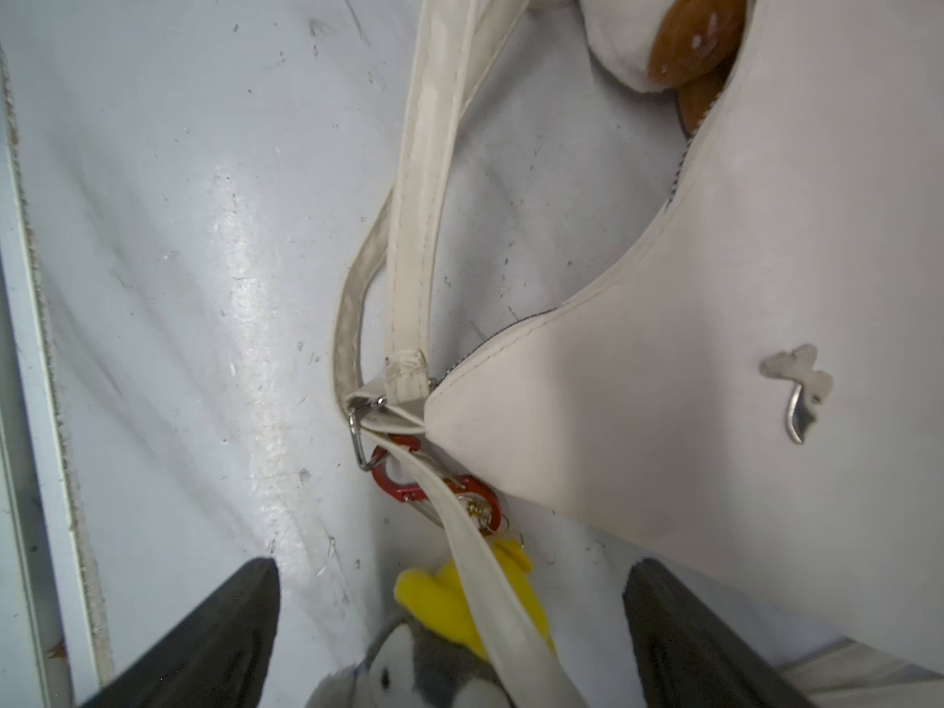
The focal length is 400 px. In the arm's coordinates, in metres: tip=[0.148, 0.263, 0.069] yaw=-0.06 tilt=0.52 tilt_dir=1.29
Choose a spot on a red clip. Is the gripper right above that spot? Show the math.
Red clip: pixel (393, 479)
Going straight down, the gripper lands at: (438, 506)
Gap right in the image ≈ -0.017 m
Gap up in the image ≈ 0.009 m
Image right, in the arm's axes = (cos(yaw), sin(yaw)) = (cos(-0.06), sin(-0.06)) = (0.998, -0.060)
Image up, in the arm's axes = (-sin(yaw), cos(yaw)) = (0.060, 0.998)
Move = gap right * image right + gap up * image up = -0.017 * (0.998, -0.060) + 0.009 * (0.060, 0.998) = (-0.016, 0.010) m
Goal = tip + move = (0.148, 0.263) + (-0.016, 0.010) = (0.132, 0.273) m
Length of the move = sqrt((-0.016)^2 + 0.010^2) = 0.019 m
Lined up (within 0.02 m)? 0.019 < 0.02, so yes
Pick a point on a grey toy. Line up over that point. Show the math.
Grey toy: pixel (423, 674)
Going straight down, the gripper lands at: (438, 506)
Gap right in the image ≈ -0.008 m
Gap up in the image ≈ -0.024 m
Image right, in the arm's axes = (cos(yaw), sin(yaw)) = (cos(-0.06), sin(-0.06)) = (0.998, -0.060)
Image up, in the arm's axes = (-sin(yaw), cos(yaw)) = (0.060, 0.998)
Move = gap right * image right + gap up * image up = -0.008 * (0.998, -0.060) + (-0.024) * (0.060, 0.998) = (-0.009, -0.023) m
Goal = tip + move = (0.148, 0.263) + (-0.009, -0.023) = (0.139, 0.240) m
Length of the move = sqrt((-0.009)^2 + (-0.023)^2) = 0.025 m
Already lined up (within 0.02 m)? 0.025 >= 0.02, so no
